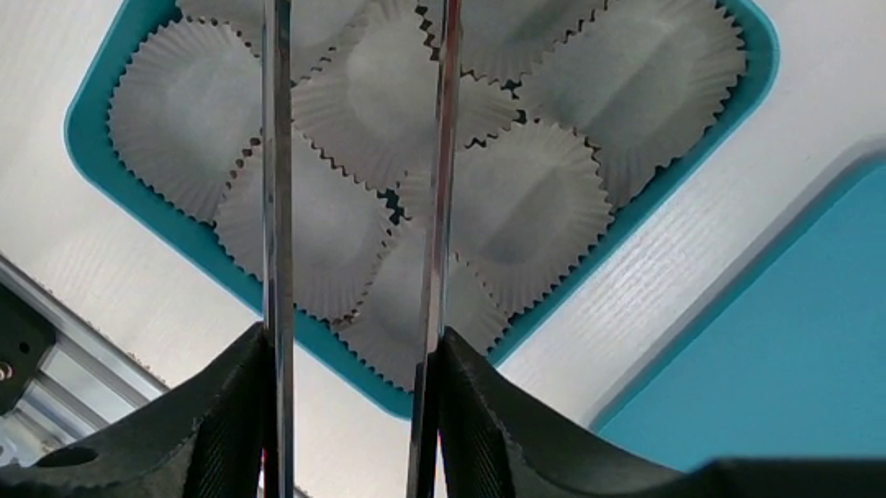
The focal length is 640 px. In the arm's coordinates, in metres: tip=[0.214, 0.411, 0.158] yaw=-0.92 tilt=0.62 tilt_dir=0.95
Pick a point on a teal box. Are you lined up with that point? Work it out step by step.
Teal box: pixel (149, 5)
Spot straight below the gripper: (415, 229)
Gap right in the picture ≈ -0.096 m
Gap up in the picture ≈ 0.082 m
Picture right, in the arm's axes = (cos(yaw), sin(yaw)) = (cos(-0.92), sin(-0.92)) = (0.606, -0.796)
Picture up, in the arm's axes = (-sin(yaw), cos(yaw)) = (0.796, 0.606)
Move = gap right × picture right + gap up × picture up = -0.096 × (0.606, -0.796) + 0.082 × (0.796, 0.606) = (0.007, 0.126) m
Goal = tip + move = (0.214, 0.411) + (0.007, 0.126) = (0.221, 0.537) m
Length of the move = √(0.007² + 0.126²) = 0.126 m
Lined up (within 0.02 m)? 0.126 ≥ 0.02, so no
